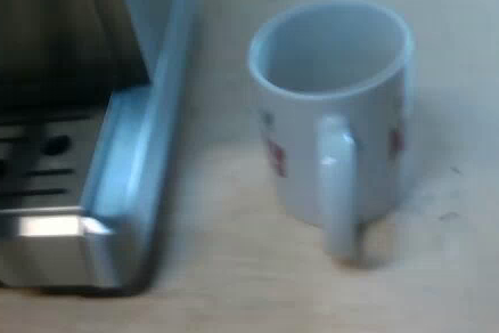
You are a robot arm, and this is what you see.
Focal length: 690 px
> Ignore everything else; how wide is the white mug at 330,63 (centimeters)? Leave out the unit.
7.6
